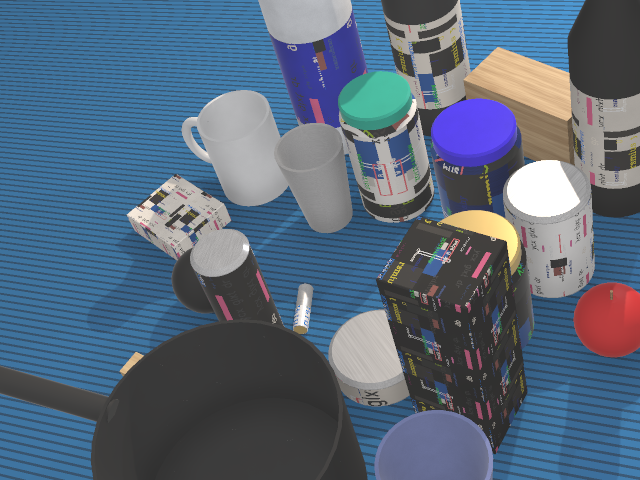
Operator: How much more distant than the box at <456, 324> is the can at <233, 277>? In inches, please. No need to be exact.
Robot: Roughly 6 in.
Operator: From the surface at <165, 406>, how far is the mug at <243, 155>? In inches, please. No need to be exact.
Robot: Roughly 11 in.
Operator: Work out how far the surface at <156, 35> is from the box at <456, 324>. In inches, please. No need to be exact.
Robot: Roughly 30 in.
Operator: What's the range from the camera to the mug at <243, 155>? In inches, please. No need to be exact.
Robot: Roughly 41 in.
Operator: Need depth of the surface at <396, 147> from the camera. In inches, please. No need to be exact.
Robot: Roughly 38 in.
Operator: Could you estimate how far the surface at <273, 73> is from the camera? In inches, please. No need to be exact.
Robot: Roughly 49 in.
Operator: which one closer to camera, the surface at <119, 63> or the surface at <448, 274>?
Robot: The surface at <448, 274>.
Operator: Quick one: depth of the surface at <543, 197>? In inches, please. No need to be exact.
Robot: Roughly 34 in.
